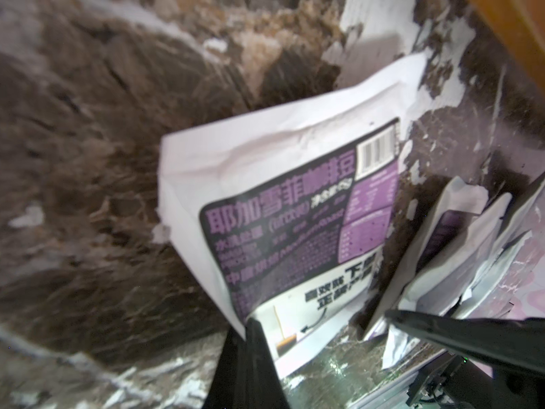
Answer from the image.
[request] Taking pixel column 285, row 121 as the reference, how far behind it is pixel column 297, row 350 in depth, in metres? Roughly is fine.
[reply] about 0.06 meters
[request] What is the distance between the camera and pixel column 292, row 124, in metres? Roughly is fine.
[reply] about 0.07 meters
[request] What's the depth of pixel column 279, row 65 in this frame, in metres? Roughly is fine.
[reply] about 0.07 meters
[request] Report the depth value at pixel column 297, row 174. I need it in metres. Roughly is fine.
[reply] about 0.08 meters
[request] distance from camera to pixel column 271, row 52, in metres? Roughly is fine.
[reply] about 0.06 meters
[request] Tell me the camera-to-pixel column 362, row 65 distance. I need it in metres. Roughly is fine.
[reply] about 0.08 meters
